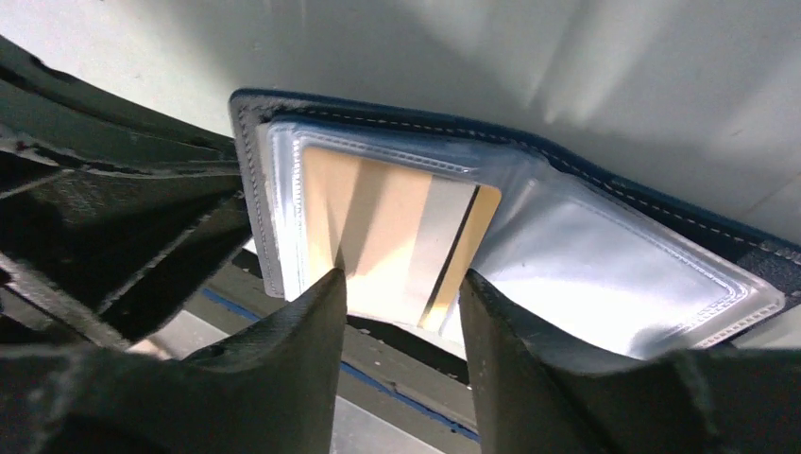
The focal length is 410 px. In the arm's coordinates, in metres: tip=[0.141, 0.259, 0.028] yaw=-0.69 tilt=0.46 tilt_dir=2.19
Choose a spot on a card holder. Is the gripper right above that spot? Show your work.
Card holder: at (605, 256)
Going straight down, the gripper lands at: (402, 275)
Offset right in the image ≈ 0.059 m
Offset up in the image ≈ 0.032 m
Image right, in the arm's axes = (cos(yaw), sin(yaw)) = (cos(-0.69), sin(-0.69)) = (0.771, -0.637)
Image up, in the arm's axes = (-sin(yaw), cos(yaw)) = (0.637, 0.771)
Move = offset right · image right + offset up · image up = 0.059 · (0.771, -0.637) + 0.032 · (0.637, 0.771) = (0.066, -0.013) m
Target = tip + move = (0.141, 0.259) + (0.066, -0.013) = (0.207, 0.246) m
Distance to move = √(0.066² + (-0.013)²) = 0.067 m
Lined up (within 0.02 m)? 0.067 ≥ 0.02, so no
